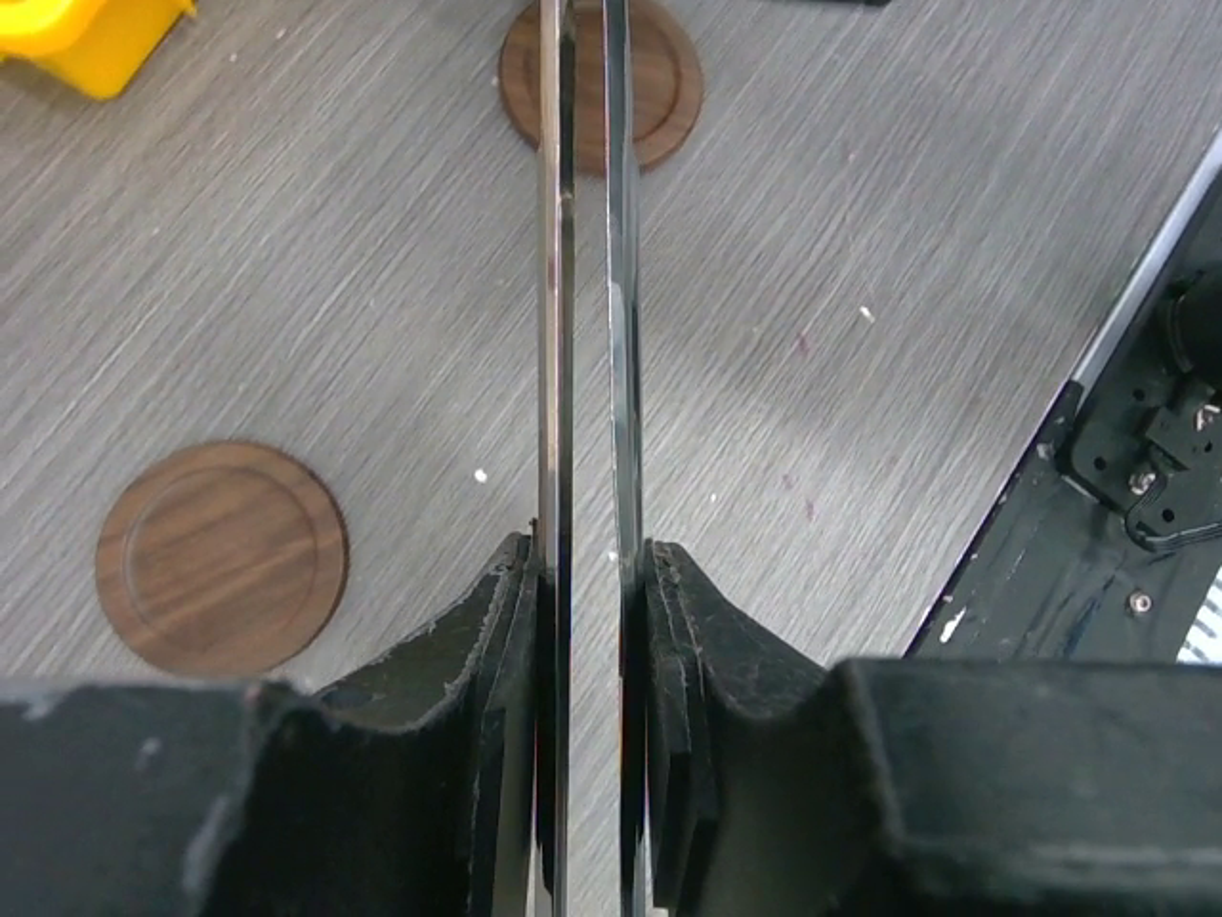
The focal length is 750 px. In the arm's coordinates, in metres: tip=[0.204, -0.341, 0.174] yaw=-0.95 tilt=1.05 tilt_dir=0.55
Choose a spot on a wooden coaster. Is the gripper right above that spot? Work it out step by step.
Wooden coaster: at (222, 549)
Going straight down, the gripper lands at: (548, 572)
Error right in the picture ≈ -0.122 m
Error up in the picture ≈ 0.008 m
Picture right, in the arm's axes = (cos(yaw), sin(yaw)) = (cos(-0.95), sin(-0.95)) = (0.582, -0.813)
Picture up, in the arm's axes = (-sin(yaw), cos(yaw)) = (0.813, 0.582)
Move = error right × picture right + error up × picture up = -0.122 × (0.582, -0.813) + 0.008 × (0.813, 0.582) = (-0.065, 0.104) m
New position = tip + move = (0.204, -0.341) + (-0.065, 0.104) = (0.139, -0.237) m
Distance to move = √((-0.065)² + 0.104²) = 0.123 m
Lined up (within 0.02 m)? 0.123 ≥ 0.02, so no
